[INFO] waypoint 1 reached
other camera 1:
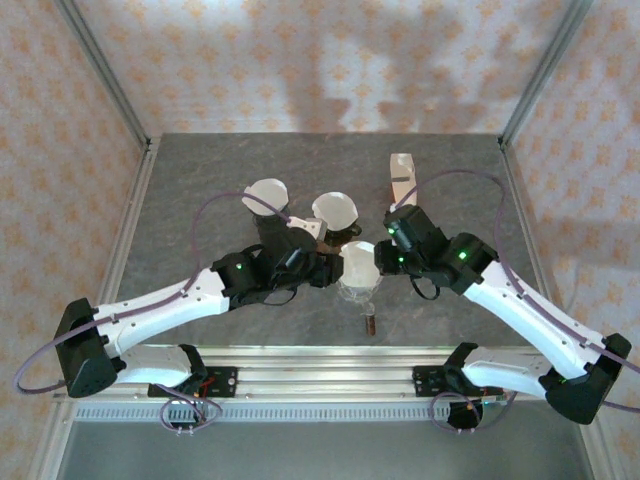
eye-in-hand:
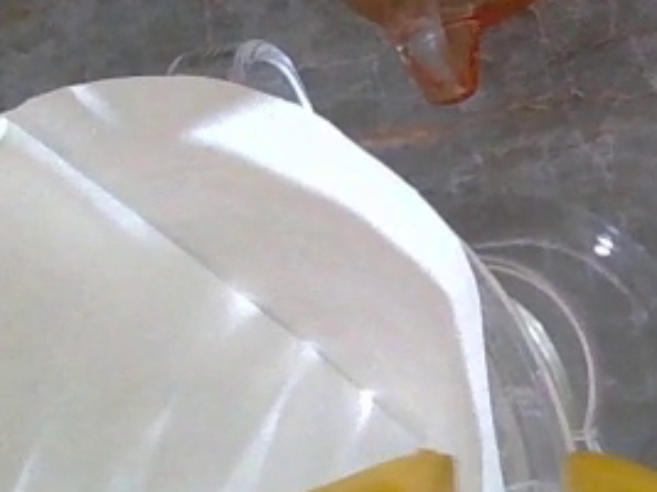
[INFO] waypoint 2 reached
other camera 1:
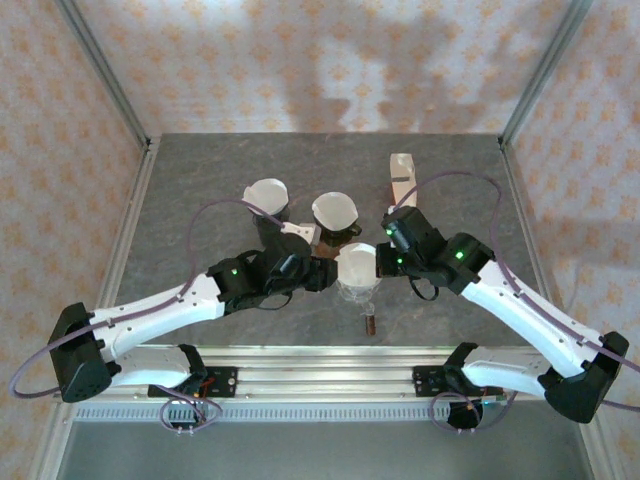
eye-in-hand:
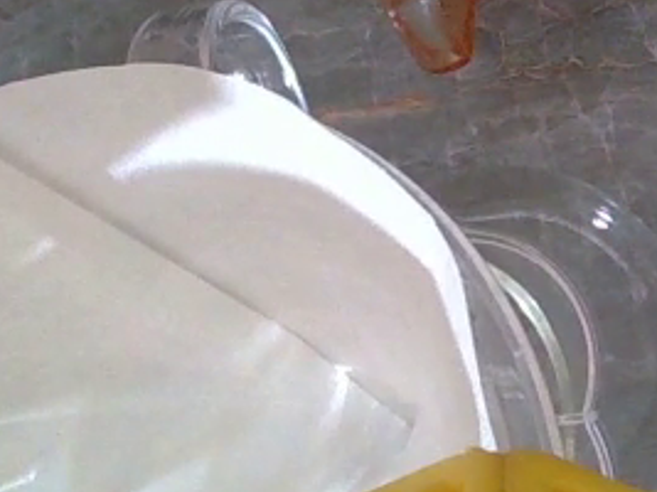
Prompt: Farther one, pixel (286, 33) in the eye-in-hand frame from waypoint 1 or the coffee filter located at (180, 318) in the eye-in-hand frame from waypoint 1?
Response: pixel (286, 33) in the eye-in-hand frame from waypoint 1

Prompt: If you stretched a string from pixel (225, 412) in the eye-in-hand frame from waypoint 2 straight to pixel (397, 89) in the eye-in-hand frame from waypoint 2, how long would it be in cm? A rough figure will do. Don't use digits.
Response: twenty centimetres

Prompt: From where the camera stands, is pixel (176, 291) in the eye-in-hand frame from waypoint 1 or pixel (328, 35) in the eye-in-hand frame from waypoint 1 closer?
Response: pixel (176, 291) in the eye-in-hand frame from waypoint 1

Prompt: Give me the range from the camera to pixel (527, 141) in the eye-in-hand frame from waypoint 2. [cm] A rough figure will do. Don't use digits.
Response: thirty centimetres

